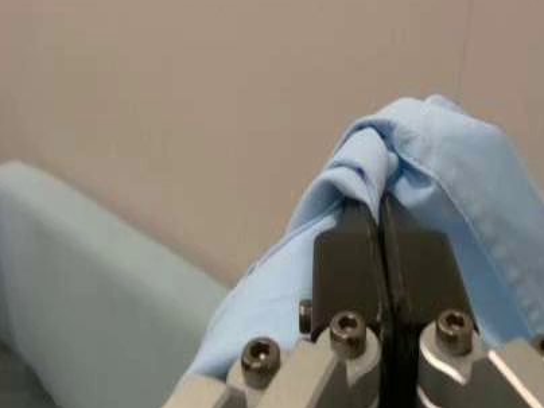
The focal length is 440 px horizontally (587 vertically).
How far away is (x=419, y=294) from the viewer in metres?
0.10

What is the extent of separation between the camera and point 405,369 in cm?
9.5

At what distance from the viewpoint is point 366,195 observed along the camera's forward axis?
0.13 meters

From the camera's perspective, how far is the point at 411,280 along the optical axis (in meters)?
0.10

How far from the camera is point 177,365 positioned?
782 mm

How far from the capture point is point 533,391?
66 mm

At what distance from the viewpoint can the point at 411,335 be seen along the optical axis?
9.4 cm

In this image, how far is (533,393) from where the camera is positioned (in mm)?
66
